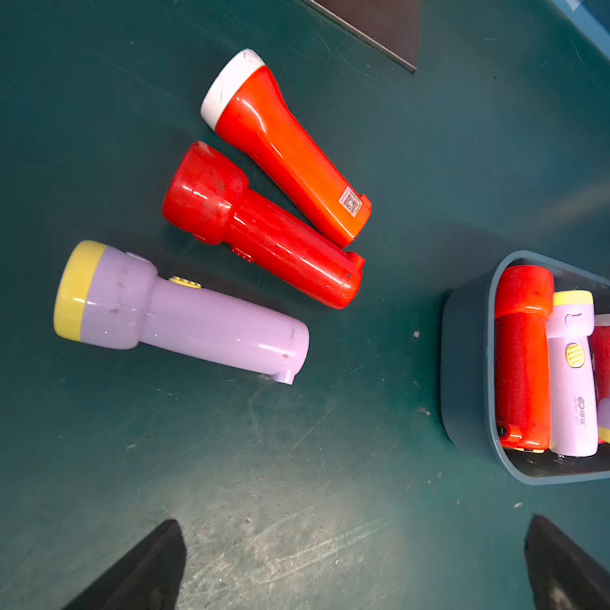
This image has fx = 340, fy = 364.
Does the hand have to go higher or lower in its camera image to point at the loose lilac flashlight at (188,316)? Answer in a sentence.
As shown by the wrist cam, the gripper reaches the loose lilac flashlight at (188,316) in aim by moving up.
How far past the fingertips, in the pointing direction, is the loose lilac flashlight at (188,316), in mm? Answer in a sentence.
Moving straight along its axis, the tool tip reaches the level of the loose lilac flashlight at (188,316) after 93 millimetres.
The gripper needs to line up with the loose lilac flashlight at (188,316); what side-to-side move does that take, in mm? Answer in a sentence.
The left-right offset of the loose lilac flashlight at (188,316) with respect to the end effector is 84 millimetres to the left.
